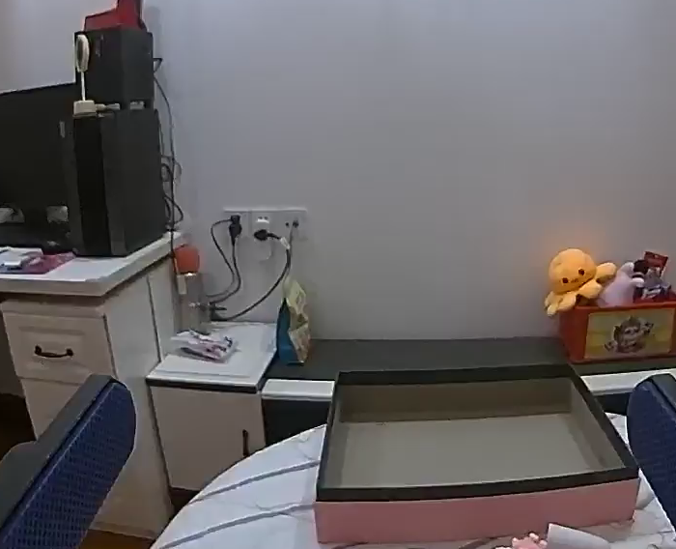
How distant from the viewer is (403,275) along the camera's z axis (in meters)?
1.67

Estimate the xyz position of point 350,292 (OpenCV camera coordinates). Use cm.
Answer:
(3.4, 5.1, 170.4)

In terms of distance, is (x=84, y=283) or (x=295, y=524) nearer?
(x=295, y=524)

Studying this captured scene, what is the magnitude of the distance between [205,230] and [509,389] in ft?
4.01

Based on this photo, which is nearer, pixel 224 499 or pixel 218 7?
pixel 224 499

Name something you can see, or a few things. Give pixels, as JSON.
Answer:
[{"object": "empty pink box", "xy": [473, 475]}]

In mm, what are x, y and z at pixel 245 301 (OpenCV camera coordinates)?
(-270, 80, 1736)

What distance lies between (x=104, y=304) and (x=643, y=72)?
152.1 centimetres

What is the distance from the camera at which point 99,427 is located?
10.4cm

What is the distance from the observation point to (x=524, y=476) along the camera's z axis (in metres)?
0.54

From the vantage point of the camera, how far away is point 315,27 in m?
1.53

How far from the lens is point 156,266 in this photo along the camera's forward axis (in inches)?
60.59

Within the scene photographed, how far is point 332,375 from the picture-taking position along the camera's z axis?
150.6cm

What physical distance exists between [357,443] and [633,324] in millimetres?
1089

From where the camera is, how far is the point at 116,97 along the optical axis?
1371mm

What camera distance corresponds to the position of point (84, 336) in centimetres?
124.7

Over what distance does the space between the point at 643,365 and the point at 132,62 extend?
1.54 m
